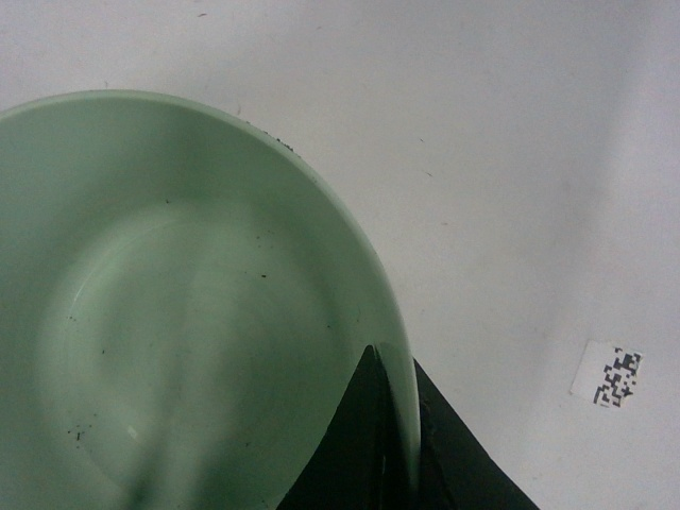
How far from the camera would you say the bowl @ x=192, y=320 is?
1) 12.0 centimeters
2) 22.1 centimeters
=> 1
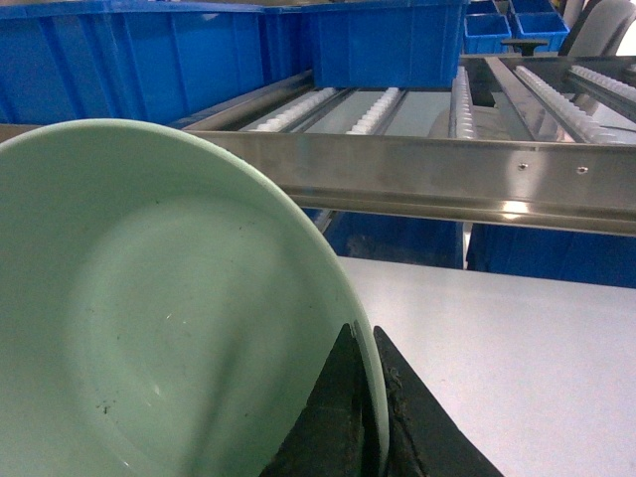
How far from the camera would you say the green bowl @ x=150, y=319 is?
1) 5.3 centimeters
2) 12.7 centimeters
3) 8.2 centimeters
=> 2
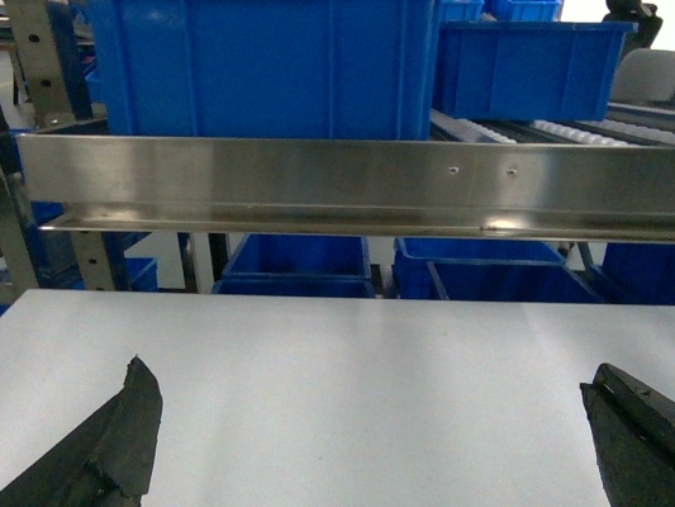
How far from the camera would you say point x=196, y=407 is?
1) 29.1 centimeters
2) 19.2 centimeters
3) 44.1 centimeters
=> 3
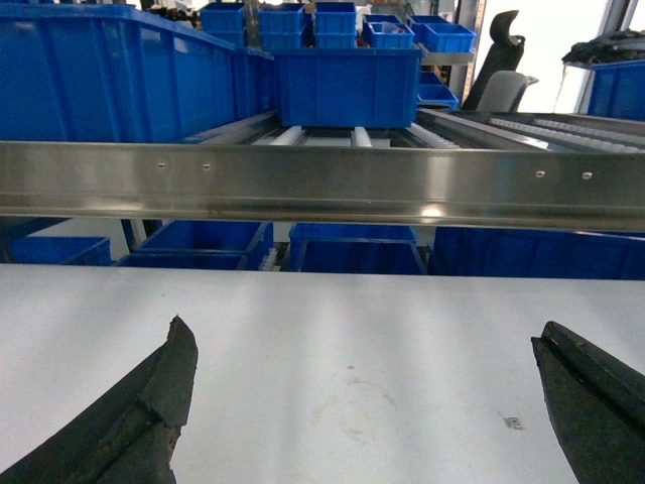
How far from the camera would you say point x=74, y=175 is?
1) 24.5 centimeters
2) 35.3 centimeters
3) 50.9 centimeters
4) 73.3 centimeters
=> 3
